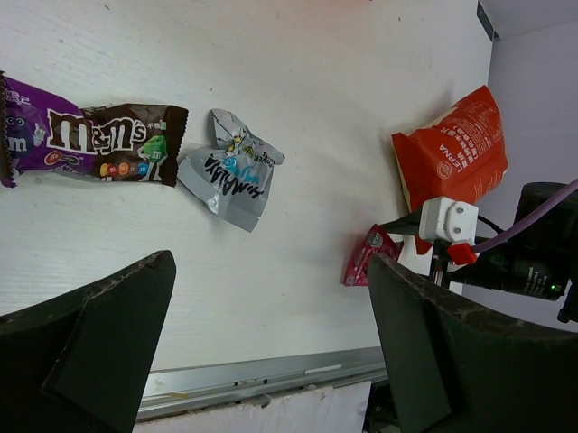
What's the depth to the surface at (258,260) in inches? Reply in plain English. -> The depth is 14.2 inches.
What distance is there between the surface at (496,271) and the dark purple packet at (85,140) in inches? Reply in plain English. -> They're about 15.5 inches apart.
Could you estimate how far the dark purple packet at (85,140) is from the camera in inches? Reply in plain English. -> 8.5 inches or so.
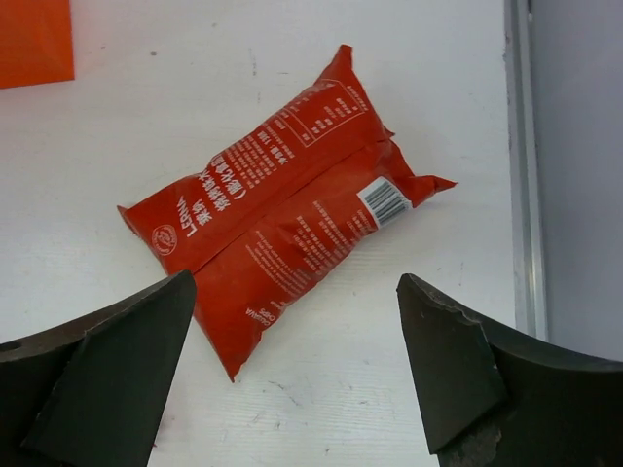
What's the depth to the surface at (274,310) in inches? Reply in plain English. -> The depth is 12.3 inches.
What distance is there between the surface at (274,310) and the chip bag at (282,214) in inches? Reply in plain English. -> They're about 3.2 inches apart.
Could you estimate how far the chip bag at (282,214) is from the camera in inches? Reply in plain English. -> 11.5 inches or so.
